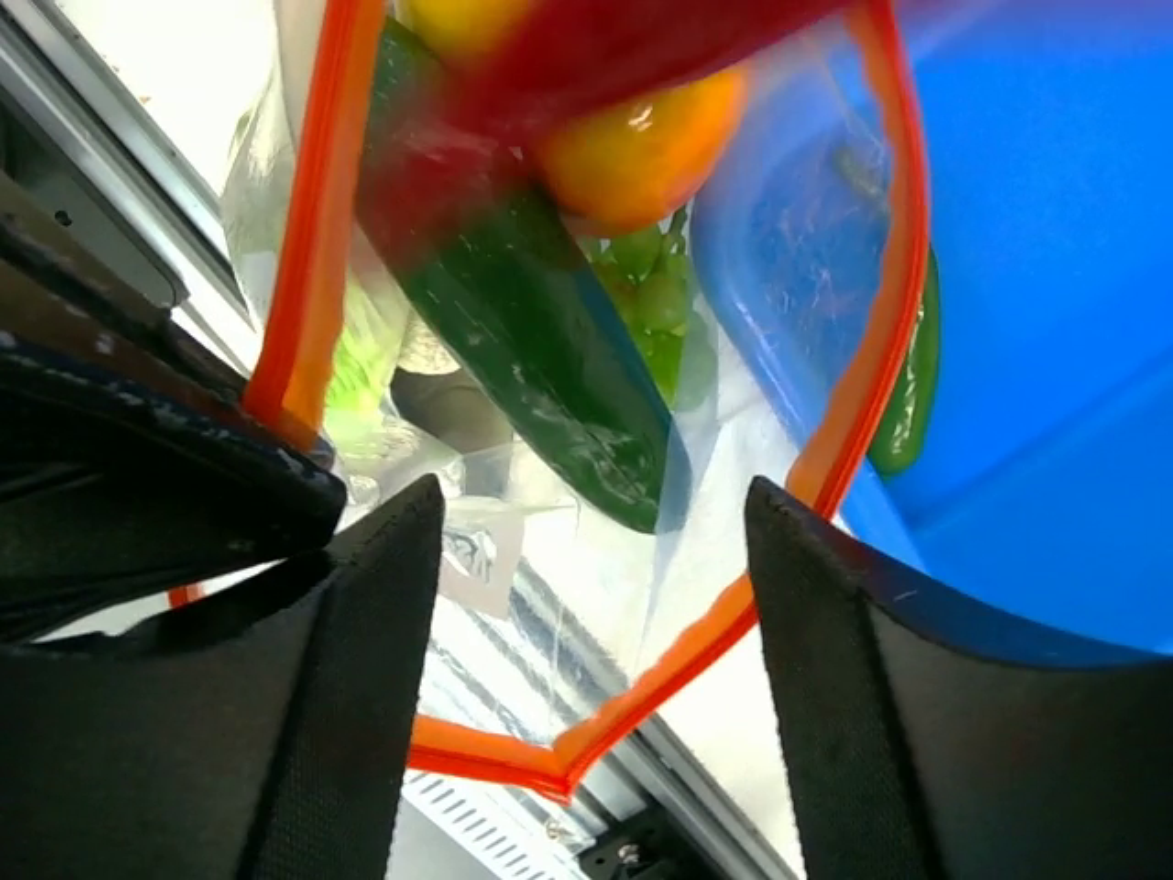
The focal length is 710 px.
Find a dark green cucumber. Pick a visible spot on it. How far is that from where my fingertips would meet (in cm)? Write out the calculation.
Where the fingertips would meet: at (596, 504), depth ≈ 14.9 cm
Dark green cucumber: at (510, 294), depth ≈ 18.2 cm
Ahead = object depth − fingertip depth = 18.2 − 14.9 = 3.3 cm
Right of the fingertips ≈ -2.2 cm
Down from the fingertips ≈ -5.0 cm
Total distance = √(ahead² + right² + down²) = √(3.3² + (-2.2)² + (-5.0)²) = 6.4 cm
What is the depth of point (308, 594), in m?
0.09
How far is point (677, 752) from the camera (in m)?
0.46
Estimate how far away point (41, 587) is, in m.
0.07
